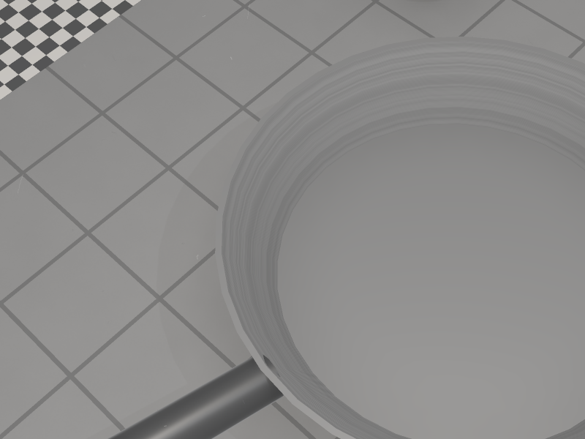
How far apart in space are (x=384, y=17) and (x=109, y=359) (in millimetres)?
267

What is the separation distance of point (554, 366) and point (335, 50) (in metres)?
0.229

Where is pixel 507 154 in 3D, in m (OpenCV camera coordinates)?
(0.117, -0.036, 0.507)

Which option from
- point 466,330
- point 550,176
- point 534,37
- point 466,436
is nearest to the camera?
point 466,436

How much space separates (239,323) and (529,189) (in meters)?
0.181

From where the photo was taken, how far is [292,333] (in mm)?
454

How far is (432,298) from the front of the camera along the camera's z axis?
0.462m

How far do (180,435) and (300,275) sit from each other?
0.120 meters

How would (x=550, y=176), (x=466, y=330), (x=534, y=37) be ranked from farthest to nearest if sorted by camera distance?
(x=534, y=37), (x=550, y=176), (x=466, y=330)

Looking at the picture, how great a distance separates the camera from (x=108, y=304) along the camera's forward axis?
471mm

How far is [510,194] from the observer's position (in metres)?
0.493

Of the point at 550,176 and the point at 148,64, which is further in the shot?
the point at 148,64

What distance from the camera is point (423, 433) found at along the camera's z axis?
0.425 m

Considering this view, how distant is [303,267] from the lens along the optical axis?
474mm

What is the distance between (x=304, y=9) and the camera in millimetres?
577

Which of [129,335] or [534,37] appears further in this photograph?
[534,37]

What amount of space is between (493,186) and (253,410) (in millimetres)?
186

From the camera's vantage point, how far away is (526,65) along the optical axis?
19.55 inches

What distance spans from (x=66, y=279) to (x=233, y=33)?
0.187 meters

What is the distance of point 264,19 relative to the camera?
574 millimetres

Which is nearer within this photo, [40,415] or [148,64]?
[40,415]

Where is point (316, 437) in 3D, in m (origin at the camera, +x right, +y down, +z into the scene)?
(0.011, 0.100, 0.430)

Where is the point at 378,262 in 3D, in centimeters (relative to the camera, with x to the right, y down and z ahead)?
(4.4, 2.2, 47.4)
